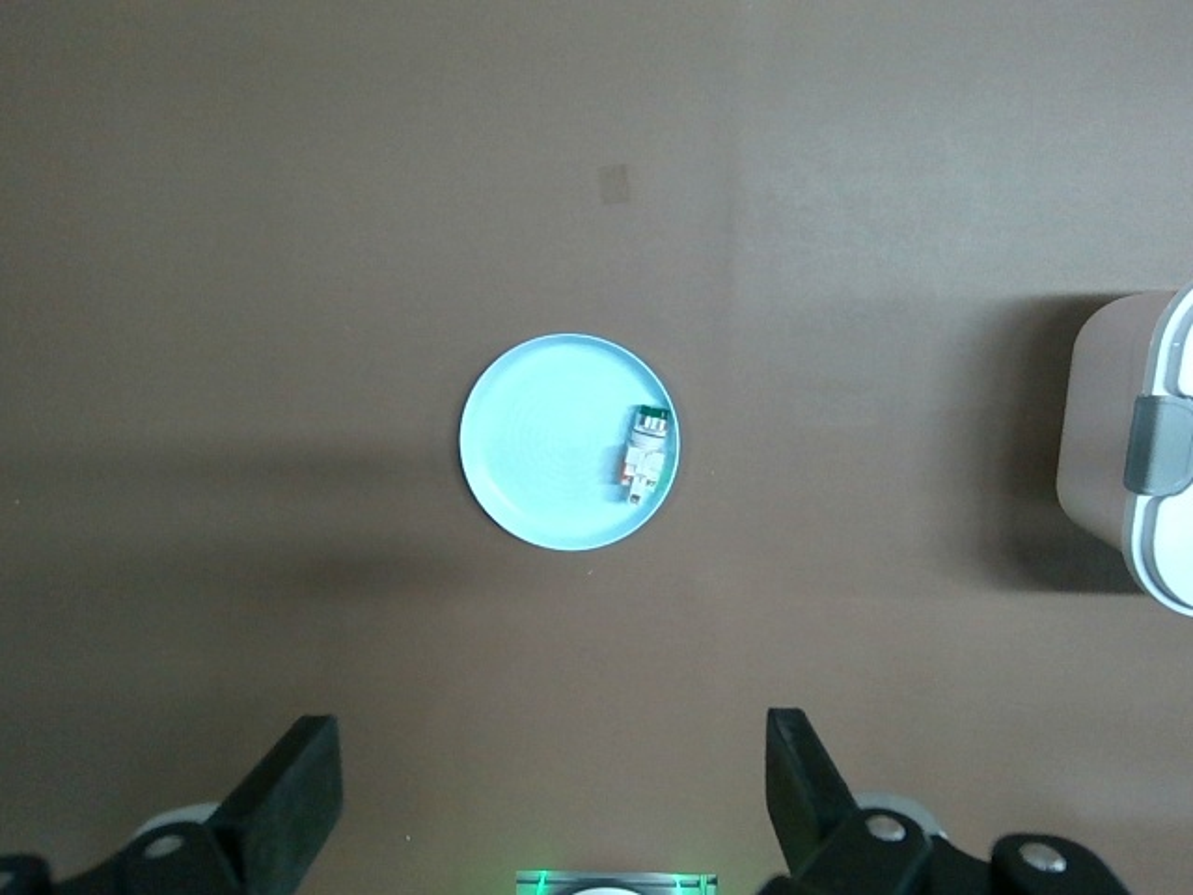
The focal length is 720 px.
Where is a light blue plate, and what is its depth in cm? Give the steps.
Location: (548, 411)
Endpoints: (461, 441), (679, 441)
Apparent size = 679 - 461 = 218 px
Physical size ~ 18.6 cm
Distance from the camera = focal length * physical size / apparent size = 720 * 18.6 / 218 = 61.4 cm
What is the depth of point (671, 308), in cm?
60.1
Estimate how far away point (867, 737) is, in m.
0.67
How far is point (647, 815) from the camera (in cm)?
69.1
